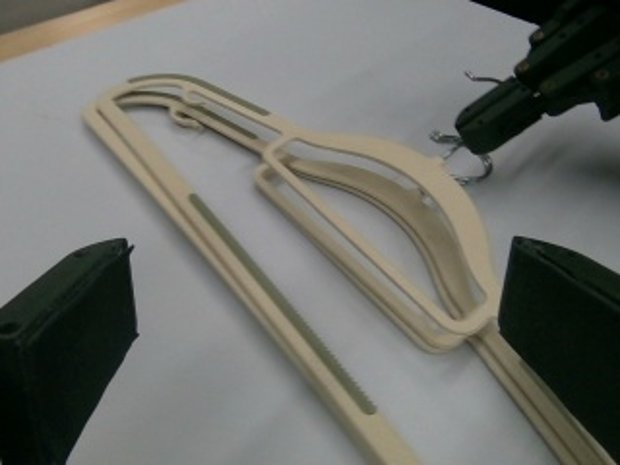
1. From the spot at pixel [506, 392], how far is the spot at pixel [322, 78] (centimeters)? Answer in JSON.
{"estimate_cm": 27.0}
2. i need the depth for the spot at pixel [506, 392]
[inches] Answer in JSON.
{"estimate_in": 7.9}
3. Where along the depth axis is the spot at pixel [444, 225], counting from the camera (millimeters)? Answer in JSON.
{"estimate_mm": 256}
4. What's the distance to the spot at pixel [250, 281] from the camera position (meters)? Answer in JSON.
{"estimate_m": 0.222}
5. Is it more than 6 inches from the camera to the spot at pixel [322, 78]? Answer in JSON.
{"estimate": true}
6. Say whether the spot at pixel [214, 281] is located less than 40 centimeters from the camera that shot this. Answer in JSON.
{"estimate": true}
